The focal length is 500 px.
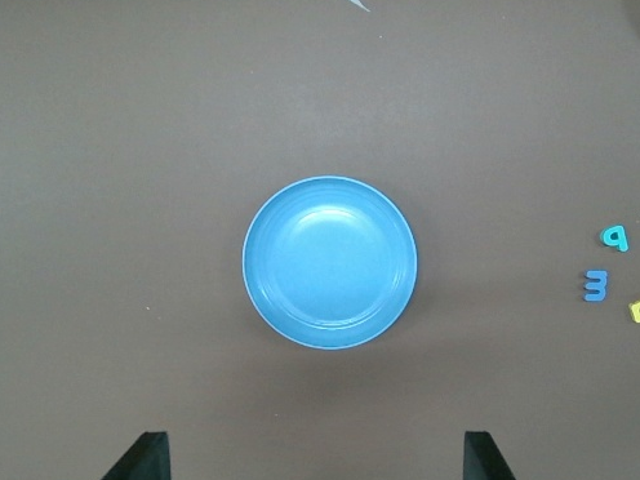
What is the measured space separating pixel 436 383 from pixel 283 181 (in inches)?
11.88

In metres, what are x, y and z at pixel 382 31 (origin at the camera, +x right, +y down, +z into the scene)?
(0.070, -0.232, 0.559)

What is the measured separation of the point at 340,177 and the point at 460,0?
0.238m

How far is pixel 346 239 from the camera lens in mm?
571

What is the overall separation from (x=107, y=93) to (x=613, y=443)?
0.730 m

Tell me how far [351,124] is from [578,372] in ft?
1.307

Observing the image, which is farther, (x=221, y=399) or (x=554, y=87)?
(x=221, y=399)

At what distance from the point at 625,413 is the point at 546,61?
42.8cm

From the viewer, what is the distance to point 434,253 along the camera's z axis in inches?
22.68

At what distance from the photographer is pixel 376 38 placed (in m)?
0.560

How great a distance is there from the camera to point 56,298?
0.616 m

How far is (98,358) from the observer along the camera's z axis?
61.9 centimetres

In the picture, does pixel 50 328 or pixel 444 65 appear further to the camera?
pixel 50 328

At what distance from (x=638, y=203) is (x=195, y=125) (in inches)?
20.33

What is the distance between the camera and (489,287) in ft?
1.885

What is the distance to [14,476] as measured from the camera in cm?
64.0

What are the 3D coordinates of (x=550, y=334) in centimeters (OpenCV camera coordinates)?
(27.4, 11.3, 57.4)

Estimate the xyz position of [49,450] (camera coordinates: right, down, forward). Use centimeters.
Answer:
(-33.8, 26.4, 63.4)

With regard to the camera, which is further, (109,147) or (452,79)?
(109,147)

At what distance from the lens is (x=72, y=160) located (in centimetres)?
59.9

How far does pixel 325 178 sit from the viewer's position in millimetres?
551
